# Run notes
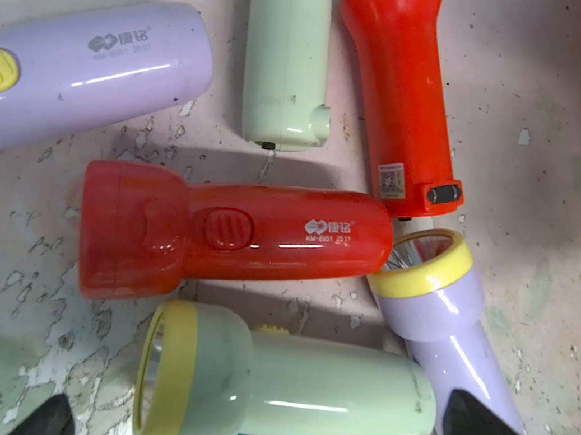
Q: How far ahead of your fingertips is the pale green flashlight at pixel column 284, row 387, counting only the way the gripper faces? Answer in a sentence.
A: Along the gripper's pointing direction, the pale green flashlight at pixel column 284, row 387 lies ahead of the fingertips by 2.8 cm.
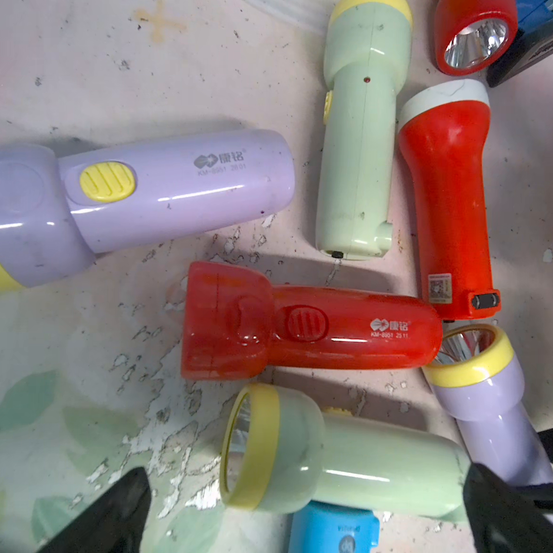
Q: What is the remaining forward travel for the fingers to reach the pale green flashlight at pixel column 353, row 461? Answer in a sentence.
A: To be level with the pale green flashlight at pixel column 353, row 461, the gripper must still advance 2.7 cm.
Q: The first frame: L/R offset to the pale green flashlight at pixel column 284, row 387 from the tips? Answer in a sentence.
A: In the left-right direction, the pale green flashlight at pixel column 284, row 387 is displaced from the claw by 0.9 cm to the right.
